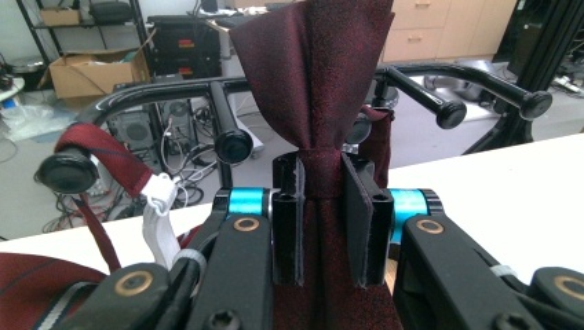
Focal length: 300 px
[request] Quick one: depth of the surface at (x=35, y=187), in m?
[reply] 1.383 meters
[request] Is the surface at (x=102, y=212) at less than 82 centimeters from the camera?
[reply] no
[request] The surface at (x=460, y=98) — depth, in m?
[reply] 2.112 meters
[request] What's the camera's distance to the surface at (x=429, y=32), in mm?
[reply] 2627 millimeters
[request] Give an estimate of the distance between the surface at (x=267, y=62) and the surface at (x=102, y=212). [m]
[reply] 1.399 meters
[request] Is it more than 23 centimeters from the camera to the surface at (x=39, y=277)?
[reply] no
